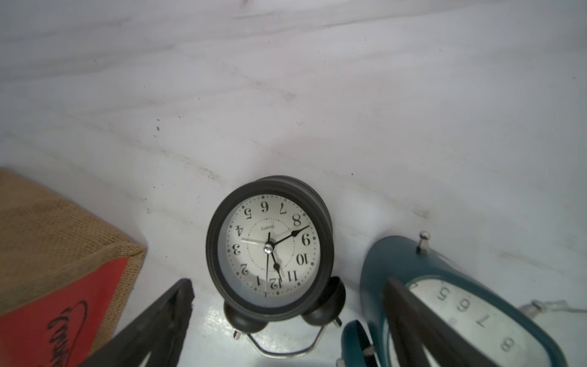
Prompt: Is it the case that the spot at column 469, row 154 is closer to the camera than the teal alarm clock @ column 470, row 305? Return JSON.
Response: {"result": false}

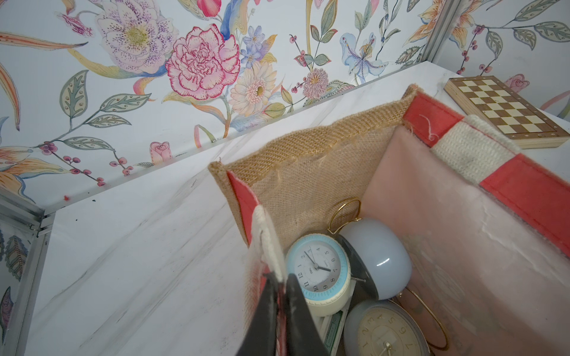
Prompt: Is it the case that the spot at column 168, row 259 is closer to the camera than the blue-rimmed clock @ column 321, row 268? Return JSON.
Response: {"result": false}

